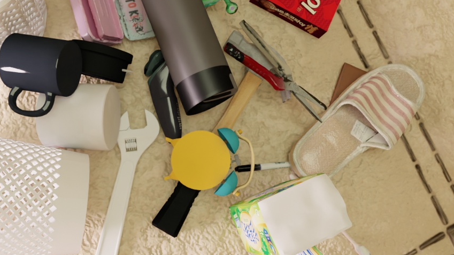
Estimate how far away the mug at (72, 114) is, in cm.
69.3
